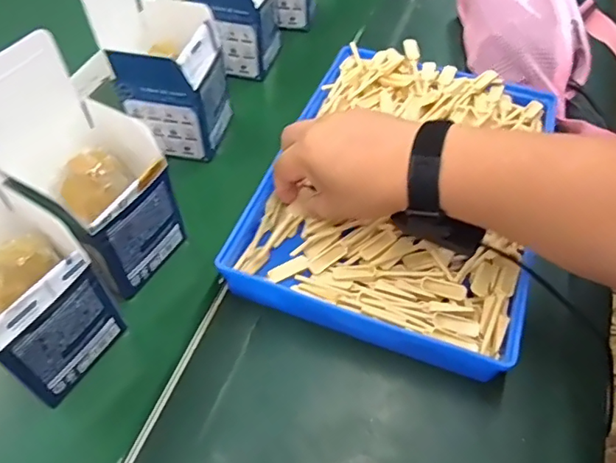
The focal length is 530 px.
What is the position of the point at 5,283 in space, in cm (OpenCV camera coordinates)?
(-20.3, 3.5, 35.5)

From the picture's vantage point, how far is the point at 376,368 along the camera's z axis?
0.41m

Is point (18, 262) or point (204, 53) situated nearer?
point (18, 262)

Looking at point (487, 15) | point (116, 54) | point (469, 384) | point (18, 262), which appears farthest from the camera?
point (487, 15)

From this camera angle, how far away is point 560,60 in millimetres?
570

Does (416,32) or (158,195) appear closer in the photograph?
(158,195)

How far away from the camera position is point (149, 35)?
516 millimetres

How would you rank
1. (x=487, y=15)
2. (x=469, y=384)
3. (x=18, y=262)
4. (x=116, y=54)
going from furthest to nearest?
1. (x=487, y=15)
2. (x=116, y=54)
3. (x=469, y=384)
4. (x=18, y=262)

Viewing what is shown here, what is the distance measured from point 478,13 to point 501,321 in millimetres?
430

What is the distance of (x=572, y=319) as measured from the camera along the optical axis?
407 mm

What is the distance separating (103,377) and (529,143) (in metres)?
0.36

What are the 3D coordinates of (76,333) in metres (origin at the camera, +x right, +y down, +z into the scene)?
(-0.164, 0.072, 0.374)

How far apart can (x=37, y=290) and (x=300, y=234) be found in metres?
0.21

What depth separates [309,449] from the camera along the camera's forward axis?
36.9cm

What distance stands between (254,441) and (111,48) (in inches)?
13.77

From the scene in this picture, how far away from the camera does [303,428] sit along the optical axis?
1.239ft

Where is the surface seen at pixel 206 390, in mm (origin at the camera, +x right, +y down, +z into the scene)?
(-75, 117, 389)

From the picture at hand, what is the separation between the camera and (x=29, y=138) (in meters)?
0.38

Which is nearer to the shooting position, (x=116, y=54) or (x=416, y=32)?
(x=116, y=54)

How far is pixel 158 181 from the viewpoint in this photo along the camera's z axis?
0.41m

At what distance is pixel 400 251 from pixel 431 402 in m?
0.12

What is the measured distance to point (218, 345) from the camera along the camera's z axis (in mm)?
415

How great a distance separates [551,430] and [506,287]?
0.351 ft
